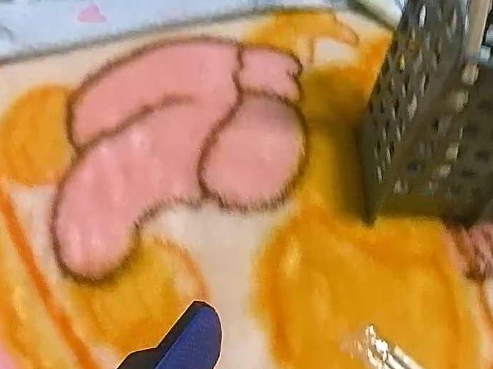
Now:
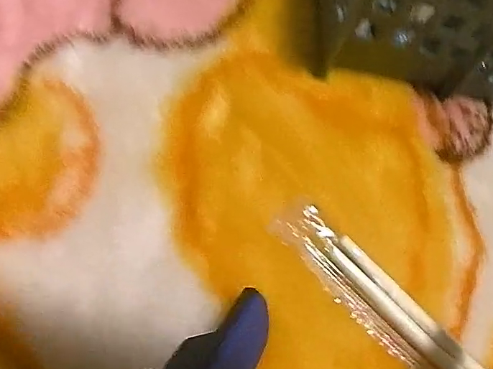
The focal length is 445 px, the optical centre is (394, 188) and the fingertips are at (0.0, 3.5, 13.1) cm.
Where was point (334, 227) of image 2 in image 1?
[388, 341]
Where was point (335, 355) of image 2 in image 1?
out of view
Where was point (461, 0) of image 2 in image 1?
[471, 159]
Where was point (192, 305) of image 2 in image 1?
out of view
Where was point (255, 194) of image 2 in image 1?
[327, 321]
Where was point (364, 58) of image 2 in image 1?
[403, 205]
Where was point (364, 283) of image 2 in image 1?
out of view
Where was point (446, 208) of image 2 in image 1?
[474, 318]
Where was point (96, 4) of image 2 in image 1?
[185, 174]
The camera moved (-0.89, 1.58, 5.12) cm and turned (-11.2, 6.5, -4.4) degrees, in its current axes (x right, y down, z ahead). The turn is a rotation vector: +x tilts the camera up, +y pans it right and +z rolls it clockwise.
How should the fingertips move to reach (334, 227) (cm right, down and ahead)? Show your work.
In image 1: (388, 341)
Lens distortion: too large to triangulate
Depth by eye: about 14.4 cm
Right of the camera = (x - centre x) * depth / focal length = (334 - 394) * 14.4 / 445 = -1.9 cm
Down from the camera = (y - centre y) * depth / focal length = (227 - 188) * 14.4 / 445 = 1.3 cm
From the fingertips = (right, down, depth) - fingertips = (-1.9, 1.3, 14.4) - (0.0, 3.5, 13.1) = (-1.9, -2.2, 1.3) cm
Between the fingers? no
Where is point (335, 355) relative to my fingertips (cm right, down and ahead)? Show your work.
In image 1: out of view, so can't triangulate
Depth by eye: about 12.6 cm
Right of the camera: about -1.8 cm
Down from the camera: about 5.0 cm
From the fingertips = (right, down, depth) - fingertips = (-1.8, 5.0, 12.6) - (0.0, 3.5, 13.1) = (-1.8, 1.5, -0.5) cm
Between the fingers? maybe
